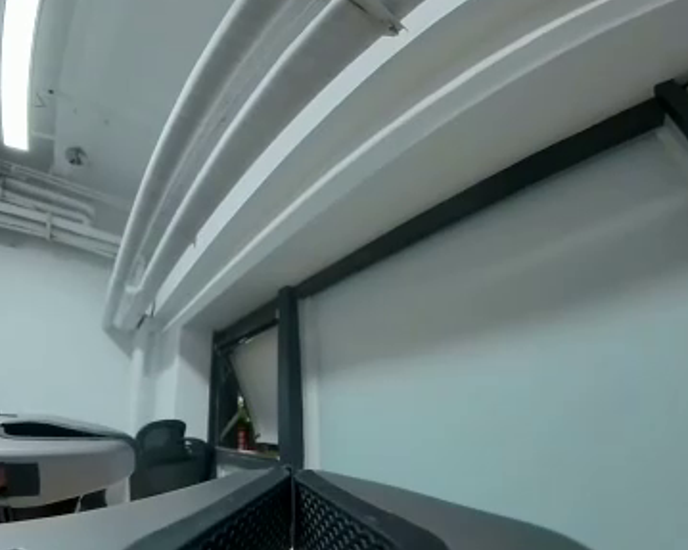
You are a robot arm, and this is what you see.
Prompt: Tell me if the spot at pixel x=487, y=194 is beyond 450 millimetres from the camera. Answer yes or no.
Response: Yes.

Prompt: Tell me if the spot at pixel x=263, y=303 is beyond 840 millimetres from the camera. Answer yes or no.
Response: Yes.

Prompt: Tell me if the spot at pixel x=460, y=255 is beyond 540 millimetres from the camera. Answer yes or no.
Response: Yes.

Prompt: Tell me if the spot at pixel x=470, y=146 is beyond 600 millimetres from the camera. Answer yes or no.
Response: Yes.

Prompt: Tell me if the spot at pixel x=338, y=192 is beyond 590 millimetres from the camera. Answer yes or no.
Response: Yes.

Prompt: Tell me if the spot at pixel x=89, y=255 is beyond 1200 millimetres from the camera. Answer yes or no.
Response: Yes.

